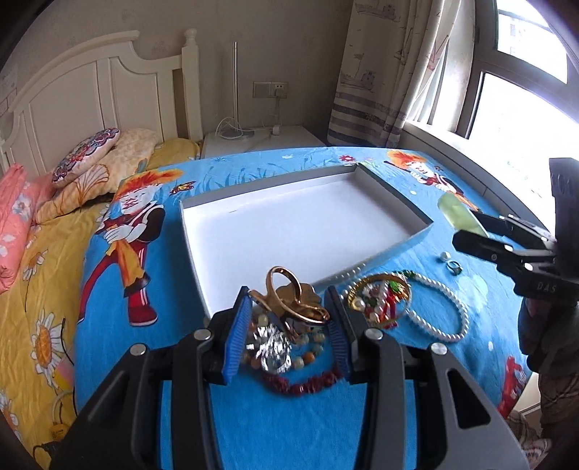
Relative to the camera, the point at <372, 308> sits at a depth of 19.0cm.
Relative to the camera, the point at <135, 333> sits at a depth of 16.2cm.
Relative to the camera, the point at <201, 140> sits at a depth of 96.7cm.
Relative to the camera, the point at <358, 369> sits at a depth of 6.1cm.
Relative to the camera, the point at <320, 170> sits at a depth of 33.4cm.
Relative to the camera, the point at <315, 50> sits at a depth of 82.1cm.
